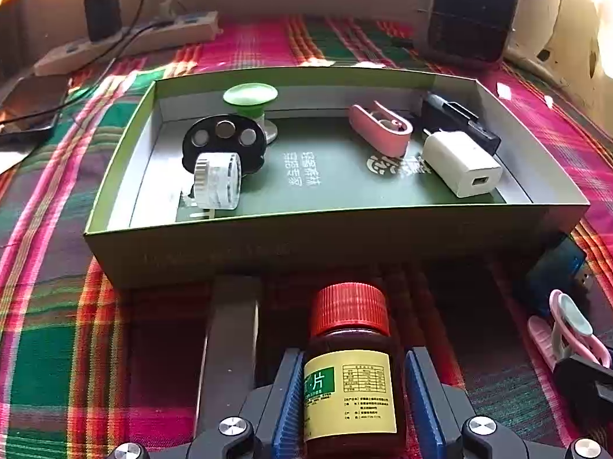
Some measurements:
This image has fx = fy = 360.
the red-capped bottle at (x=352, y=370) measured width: 1.2 inches
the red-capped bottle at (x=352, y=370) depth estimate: 3.9 inches
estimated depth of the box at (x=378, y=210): 5.2 inches
